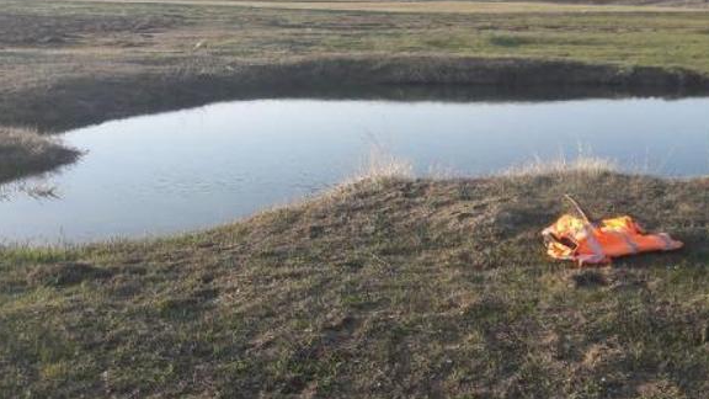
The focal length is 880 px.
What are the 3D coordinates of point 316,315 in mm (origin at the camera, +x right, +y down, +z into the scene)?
(-388, 1204, 9059)

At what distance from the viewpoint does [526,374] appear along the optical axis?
7709 mm

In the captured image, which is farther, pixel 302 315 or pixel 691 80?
pixel 691 80

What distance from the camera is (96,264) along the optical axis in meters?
11.1

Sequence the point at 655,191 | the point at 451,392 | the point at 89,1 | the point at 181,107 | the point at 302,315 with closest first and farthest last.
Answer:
the point at 451,392, the point at 302,315, the point at 655,191, the point at 181,107, the point at 89,1

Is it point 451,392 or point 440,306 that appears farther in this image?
point 440,306

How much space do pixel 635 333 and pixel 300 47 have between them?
32450 mm

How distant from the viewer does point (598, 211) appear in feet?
40.0

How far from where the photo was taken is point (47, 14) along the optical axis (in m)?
60.3

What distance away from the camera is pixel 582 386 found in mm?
7496

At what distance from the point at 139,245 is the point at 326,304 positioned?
3.96 meters

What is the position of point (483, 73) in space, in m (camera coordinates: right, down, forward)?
(4.91, -4.82, 33.32)

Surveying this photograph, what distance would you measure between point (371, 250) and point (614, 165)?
710cm

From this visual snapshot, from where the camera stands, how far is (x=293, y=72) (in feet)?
109

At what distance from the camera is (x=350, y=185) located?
14.8m

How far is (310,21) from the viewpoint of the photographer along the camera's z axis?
5457 cm

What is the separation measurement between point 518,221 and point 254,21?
150 feet

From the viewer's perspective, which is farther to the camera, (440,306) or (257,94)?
(257,94)

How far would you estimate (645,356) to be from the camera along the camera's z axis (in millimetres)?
7947

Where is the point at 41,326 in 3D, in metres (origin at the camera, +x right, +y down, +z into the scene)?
(-3.16, 1.28, 8.90)

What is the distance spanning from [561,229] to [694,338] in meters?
2.84

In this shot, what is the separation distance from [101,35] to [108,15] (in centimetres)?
1262

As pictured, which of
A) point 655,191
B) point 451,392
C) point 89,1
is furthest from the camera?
point 89,1
